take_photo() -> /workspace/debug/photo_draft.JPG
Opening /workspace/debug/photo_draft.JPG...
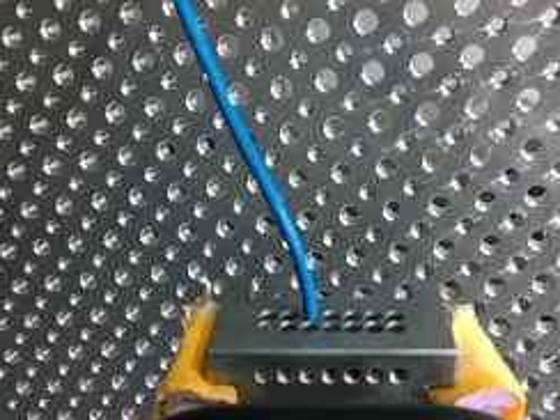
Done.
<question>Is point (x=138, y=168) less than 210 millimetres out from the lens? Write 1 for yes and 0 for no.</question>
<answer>0</answer>
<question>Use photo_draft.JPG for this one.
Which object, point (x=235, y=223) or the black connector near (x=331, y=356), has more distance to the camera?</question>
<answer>Point (x=235, y=223).</answer>
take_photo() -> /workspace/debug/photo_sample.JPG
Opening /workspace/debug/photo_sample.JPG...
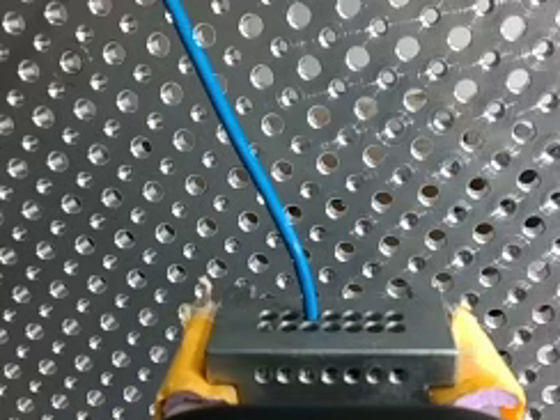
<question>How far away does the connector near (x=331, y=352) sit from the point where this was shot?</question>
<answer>108 millimetres.</answer>
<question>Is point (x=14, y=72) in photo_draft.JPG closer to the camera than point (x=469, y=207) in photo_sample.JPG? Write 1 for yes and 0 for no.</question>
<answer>0</answer>
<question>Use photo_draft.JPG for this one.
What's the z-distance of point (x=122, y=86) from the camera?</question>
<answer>318 millimetres.</answer>
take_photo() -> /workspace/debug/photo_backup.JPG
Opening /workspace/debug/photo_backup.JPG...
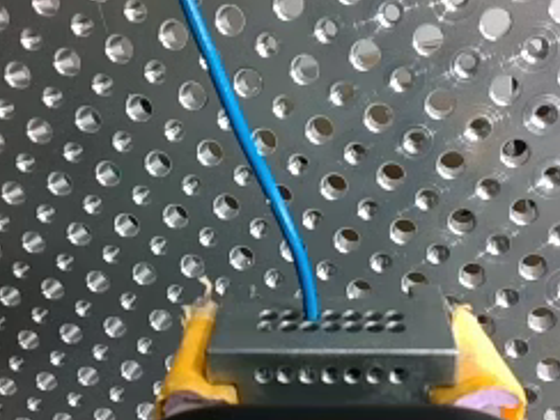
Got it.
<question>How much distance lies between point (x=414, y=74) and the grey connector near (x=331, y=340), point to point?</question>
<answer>128 millimetres.</answer>
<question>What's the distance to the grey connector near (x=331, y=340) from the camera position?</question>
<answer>111 millimetres.</answer>
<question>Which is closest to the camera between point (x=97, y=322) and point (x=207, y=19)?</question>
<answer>Point (x=207, y=19).</answer>
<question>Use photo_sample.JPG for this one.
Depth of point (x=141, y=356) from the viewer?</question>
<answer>340 millimetres.</answer>
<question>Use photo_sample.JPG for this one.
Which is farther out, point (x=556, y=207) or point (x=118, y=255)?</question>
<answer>Point (x=118, y=255).</answer>
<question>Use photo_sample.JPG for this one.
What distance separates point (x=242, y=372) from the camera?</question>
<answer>111 millimetres.</answer>
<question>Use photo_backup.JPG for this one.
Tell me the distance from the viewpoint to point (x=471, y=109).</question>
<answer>216 millimetres.</answer>
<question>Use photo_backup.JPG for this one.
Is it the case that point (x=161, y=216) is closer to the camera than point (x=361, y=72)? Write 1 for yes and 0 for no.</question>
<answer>0</answer>
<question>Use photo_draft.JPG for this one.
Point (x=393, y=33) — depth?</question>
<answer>279 millimetres.</answer>
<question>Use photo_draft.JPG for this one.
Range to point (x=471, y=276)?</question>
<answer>303 millimetres.</answer>
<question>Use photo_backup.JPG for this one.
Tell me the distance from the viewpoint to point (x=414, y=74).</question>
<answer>217 millimetres.</answer>
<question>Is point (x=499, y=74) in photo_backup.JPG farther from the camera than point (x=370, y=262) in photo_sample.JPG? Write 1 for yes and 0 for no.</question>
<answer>0</answer>
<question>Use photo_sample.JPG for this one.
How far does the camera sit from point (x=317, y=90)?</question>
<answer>284 millimetres.</answer>
